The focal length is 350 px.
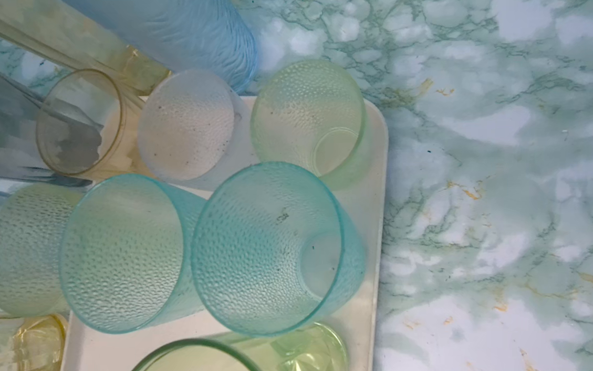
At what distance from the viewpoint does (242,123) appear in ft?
0.79

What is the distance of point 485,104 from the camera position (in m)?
0.26

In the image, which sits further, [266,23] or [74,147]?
[266,23]

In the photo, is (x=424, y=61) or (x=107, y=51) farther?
(x=107, y=51)

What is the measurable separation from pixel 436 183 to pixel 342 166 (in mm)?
98

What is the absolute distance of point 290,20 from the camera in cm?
34.0

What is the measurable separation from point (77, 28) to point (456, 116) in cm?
27.8

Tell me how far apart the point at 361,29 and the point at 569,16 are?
0.535 feet

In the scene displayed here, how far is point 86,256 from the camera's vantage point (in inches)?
8.44

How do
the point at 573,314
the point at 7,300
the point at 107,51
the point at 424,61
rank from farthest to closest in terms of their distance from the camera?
1. the point at 107,51
2. the point at 424,61
3. the point at 7,300
4. the point at 573,314

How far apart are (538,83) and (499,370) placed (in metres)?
0.20

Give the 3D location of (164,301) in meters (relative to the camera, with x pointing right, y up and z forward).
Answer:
(-0.064, -0.056, 0.191)

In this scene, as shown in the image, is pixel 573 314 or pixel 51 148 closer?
pixel 573 314

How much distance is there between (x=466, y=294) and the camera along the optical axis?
0.24m

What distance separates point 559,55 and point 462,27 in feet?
0.25

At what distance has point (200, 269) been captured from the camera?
186 millimetres

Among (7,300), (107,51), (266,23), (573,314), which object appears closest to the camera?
(573,314)

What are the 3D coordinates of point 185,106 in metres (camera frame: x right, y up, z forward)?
(-0.069, 0.048, 0.257)

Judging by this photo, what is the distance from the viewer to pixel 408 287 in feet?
0.83

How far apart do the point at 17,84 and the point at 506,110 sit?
1.219ft

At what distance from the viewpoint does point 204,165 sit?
0.24 m

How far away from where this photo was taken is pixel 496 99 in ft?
0.84

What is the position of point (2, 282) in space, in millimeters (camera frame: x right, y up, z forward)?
(-178, -59, 255)
